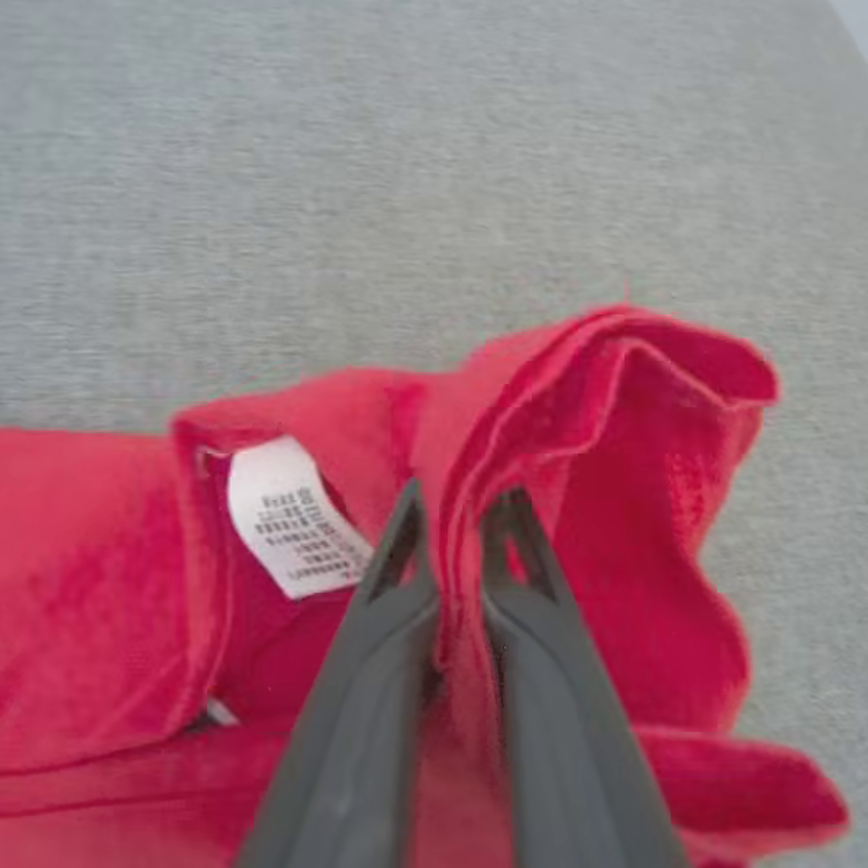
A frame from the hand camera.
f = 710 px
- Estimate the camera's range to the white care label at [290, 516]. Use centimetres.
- Estimated at 12.5 cm.
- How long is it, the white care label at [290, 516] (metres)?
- around 0.031 m
